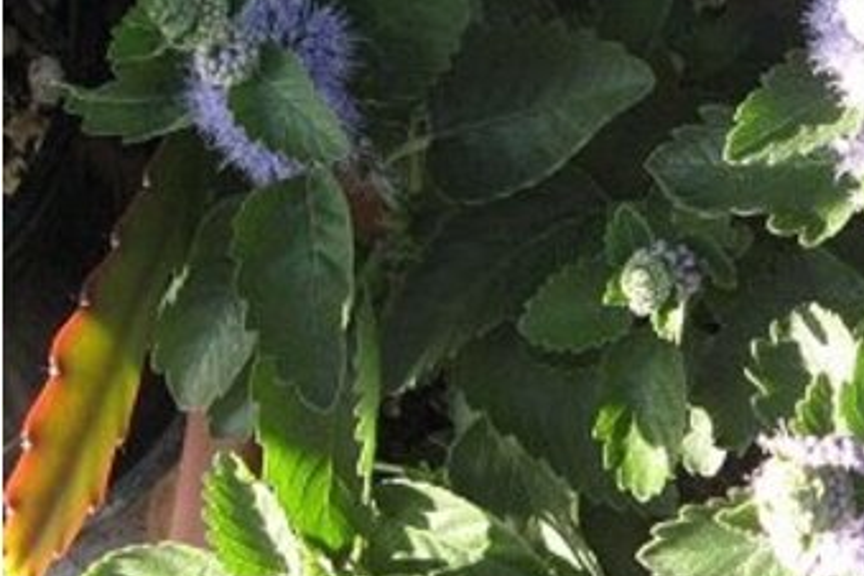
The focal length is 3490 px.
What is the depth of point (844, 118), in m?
0.583
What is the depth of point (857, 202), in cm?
59.4
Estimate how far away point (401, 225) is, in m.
0.659
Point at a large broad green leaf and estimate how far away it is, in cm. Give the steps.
Location: (299, 281)
Opposite edges: (286, 179), (312, 406)
Size in pixels = sqrt((312 - 286)**2 + (406 - 179)**2) = 228 px
Real size ~ 3.9 cm
Distance = focal length * real size / size in pixels = 3490 * 3.9 / 228 = 59.7 cm
